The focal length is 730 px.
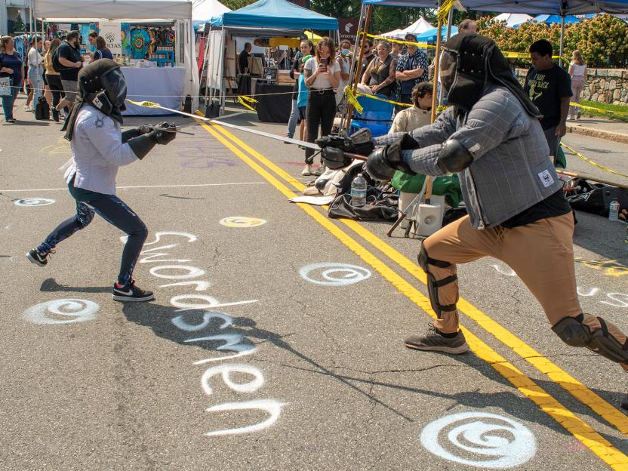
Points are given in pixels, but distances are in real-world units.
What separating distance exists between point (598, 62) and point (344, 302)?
2040cm

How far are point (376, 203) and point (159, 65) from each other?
17748mm

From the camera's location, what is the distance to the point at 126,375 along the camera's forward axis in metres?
4.02

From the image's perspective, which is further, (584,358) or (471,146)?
(584,358)

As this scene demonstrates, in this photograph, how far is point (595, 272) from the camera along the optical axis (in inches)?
246

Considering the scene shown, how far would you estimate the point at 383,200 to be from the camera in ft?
26.4

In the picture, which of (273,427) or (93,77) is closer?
(273,427)

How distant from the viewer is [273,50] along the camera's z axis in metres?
33.3

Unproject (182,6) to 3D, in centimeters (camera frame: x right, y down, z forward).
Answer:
(-308, -536, 1708)

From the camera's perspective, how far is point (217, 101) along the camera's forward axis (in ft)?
65.0

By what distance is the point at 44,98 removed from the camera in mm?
16589

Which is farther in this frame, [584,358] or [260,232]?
[260,232]

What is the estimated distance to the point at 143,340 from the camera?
14.8ft

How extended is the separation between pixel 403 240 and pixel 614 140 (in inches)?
447

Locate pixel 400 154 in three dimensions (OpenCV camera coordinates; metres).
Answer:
(0.45, -0.43, 3.83)

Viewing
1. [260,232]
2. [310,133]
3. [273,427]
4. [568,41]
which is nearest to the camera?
[273,427]

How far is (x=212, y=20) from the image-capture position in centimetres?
1863

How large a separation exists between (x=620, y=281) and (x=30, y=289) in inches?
184

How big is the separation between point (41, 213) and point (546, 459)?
244 inches

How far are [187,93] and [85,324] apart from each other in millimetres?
15067

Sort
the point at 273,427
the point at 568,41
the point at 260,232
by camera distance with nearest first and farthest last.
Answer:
the point at 273,427 < the point at 260,232 < the point at 568,41

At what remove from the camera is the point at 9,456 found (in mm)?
3222

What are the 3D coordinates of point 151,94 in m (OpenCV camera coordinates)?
(-3.92, -3.39, 17.58)
